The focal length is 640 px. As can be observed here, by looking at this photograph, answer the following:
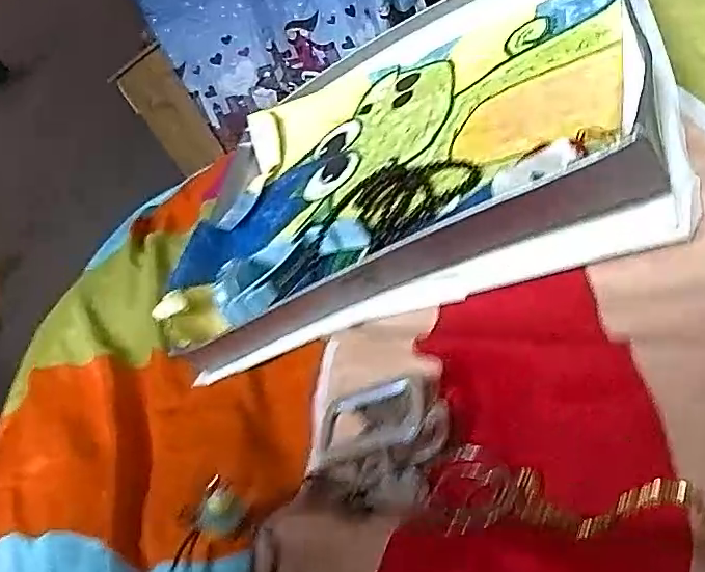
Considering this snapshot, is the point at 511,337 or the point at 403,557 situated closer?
the point at 403,557

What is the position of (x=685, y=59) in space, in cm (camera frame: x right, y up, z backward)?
(17.8, 14.3, -32.0)

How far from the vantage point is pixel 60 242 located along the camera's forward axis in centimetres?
224.9

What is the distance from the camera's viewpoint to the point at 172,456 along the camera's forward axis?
0.403 m

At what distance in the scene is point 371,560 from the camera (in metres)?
0.237

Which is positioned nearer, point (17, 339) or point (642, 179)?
point (642, 179)

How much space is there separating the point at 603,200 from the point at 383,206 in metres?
0.150

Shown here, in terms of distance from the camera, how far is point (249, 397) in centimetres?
41.3

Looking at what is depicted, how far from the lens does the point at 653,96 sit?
10.60 inches

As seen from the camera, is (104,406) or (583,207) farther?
(104,406)

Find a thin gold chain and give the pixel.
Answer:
(652,496)

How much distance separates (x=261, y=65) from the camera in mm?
1361

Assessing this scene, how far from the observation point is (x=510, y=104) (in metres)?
0.380

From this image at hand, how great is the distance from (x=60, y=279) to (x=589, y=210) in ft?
7.498

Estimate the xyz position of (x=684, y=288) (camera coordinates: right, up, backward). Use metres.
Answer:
(0.148, 0.004, -0.263)

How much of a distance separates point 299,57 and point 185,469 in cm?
109.8

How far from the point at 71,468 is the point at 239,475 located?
0.210 metres

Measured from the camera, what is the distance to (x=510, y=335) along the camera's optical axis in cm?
30.5
